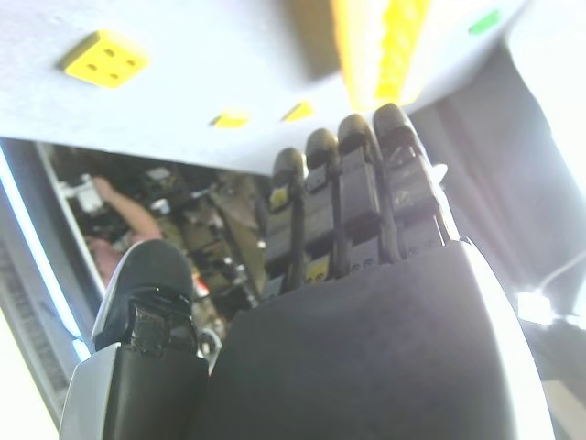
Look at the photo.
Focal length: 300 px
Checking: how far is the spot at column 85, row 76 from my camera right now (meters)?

The depth of the spot at column 85, row 76 is 0.216 m.

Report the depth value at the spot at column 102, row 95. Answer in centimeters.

Measured from the camera, the spot at column 102, row 95 is 25.0 cm away.

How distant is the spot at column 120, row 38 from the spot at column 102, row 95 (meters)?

Straight-line distance, the spot at column 102, row 95 to the spot at column 120, row 38: 0.062 m.

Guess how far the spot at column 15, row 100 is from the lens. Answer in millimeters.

The spot at column 15, row 100 lies at roughly 211 mm from the camera.

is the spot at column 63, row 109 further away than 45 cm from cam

nope

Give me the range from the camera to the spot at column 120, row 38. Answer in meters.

The estimated depth of the spot at column 120, row 38 from the camera is 0.209 m.

